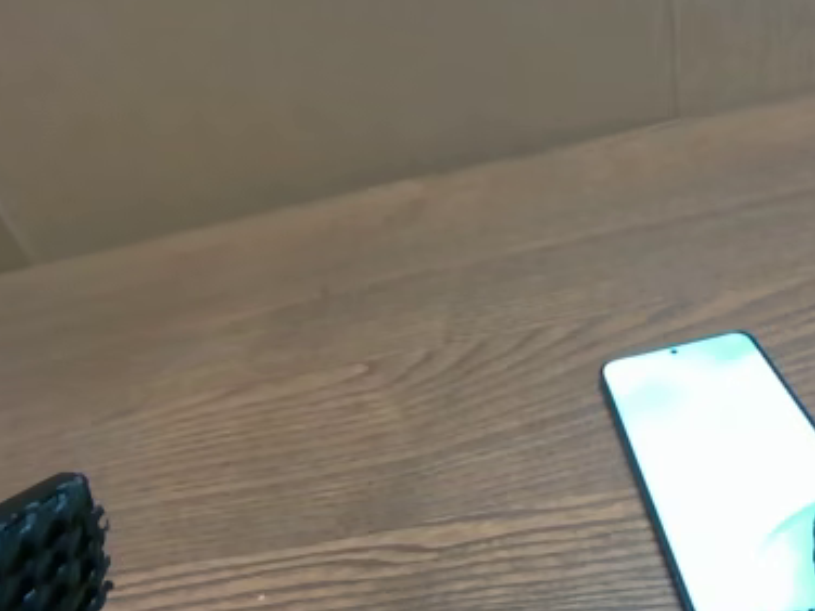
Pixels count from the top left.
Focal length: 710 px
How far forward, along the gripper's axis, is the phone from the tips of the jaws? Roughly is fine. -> Around 15 cm forward.
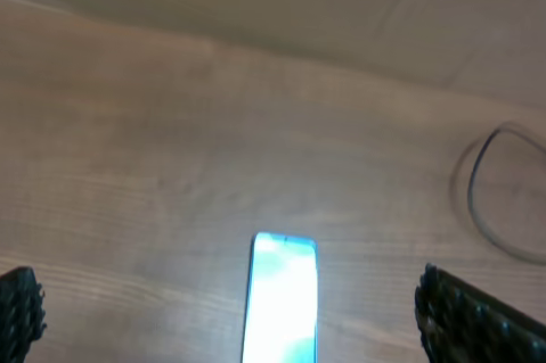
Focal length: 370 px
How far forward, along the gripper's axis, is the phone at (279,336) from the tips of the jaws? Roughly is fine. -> Around 19 cm forward.
